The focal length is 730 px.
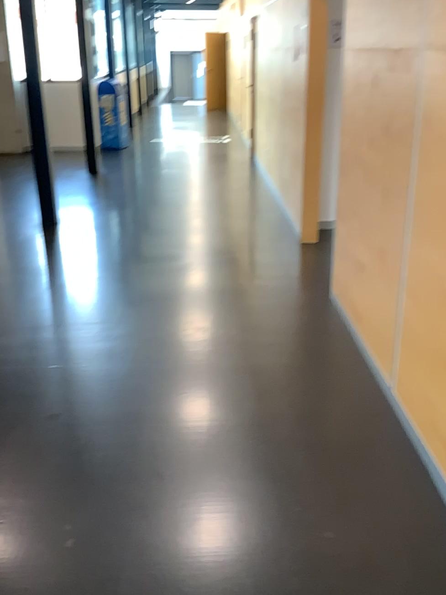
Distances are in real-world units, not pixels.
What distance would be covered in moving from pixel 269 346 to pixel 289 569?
191 cm

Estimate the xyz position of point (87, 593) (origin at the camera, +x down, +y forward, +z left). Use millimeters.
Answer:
(910, 2209, 418)

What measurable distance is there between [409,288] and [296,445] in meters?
0.82

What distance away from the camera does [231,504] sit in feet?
8.75

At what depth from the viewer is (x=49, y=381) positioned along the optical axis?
3718 mm

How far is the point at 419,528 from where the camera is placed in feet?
8.20

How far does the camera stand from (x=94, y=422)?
329cm

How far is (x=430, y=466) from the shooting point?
2.83 m

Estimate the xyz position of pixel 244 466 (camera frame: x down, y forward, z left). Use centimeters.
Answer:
(69, 292, -9)

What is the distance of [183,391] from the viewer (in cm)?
359

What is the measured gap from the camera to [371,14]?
371cm

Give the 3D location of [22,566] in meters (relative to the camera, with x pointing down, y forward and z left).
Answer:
(0.87, 2.33, 0.65)

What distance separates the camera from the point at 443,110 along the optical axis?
2.63 metres

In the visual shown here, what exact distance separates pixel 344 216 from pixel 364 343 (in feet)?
2.58

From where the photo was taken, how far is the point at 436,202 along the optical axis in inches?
107
